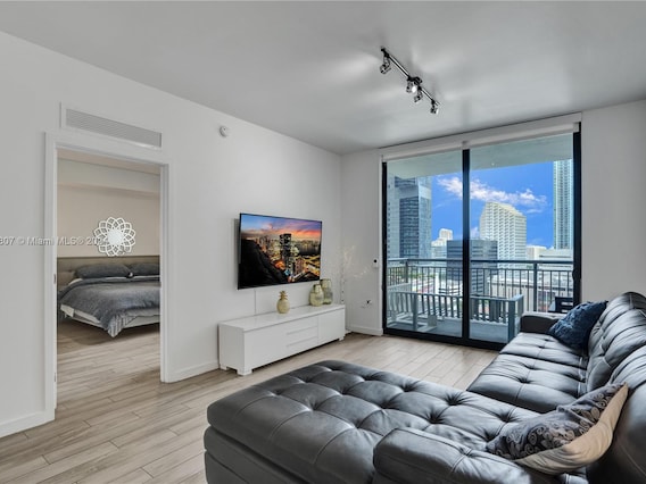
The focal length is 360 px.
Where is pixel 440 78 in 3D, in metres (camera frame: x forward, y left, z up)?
(2.99, -0.97, 1.35)

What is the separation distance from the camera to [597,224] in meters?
3.62

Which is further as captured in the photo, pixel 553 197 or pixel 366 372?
pixel 553 197

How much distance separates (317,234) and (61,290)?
431cm

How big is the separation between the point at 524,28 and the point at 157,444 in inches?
137

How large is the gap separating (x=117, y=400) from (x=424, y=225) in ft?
12.9

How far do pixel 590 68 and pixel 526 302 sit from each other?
2.62 meters

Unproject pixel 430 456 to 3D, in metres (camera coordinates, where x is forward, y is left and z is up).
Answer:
(1.07, -0.32, -0.63)

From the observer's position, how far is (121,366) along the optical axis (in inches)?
149

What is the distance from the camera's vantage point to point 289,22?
2.24m

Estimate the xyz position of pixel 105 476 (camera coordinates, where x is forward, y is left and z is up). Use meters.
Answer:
(1.94, 1.16, -1.25)

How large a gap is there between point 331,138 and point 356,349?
267 cm

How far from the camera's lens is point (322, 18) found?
2.20 m

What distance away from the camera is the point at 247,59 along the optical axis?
2.69 metres

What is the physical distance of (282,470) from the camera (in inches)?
56.7

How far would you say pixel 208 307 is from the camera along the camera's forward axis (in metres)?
3.63

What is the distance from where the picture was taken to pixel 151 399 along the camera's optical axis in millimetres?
2953

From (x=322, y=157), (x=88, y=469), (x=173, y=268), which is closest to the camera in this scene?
(x=88, y=469)

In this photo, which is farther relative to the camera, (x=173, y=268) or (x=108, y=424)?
(x=173, y=268)

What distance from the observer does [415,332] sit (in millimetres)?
4894

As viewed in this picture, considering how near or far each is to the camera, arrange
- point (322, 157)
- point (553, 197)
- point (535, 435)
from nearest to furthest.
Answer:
point (535, 435) < point (553, 197) < point (322, 157)

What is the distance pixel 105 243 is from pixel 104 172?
1.43 metres
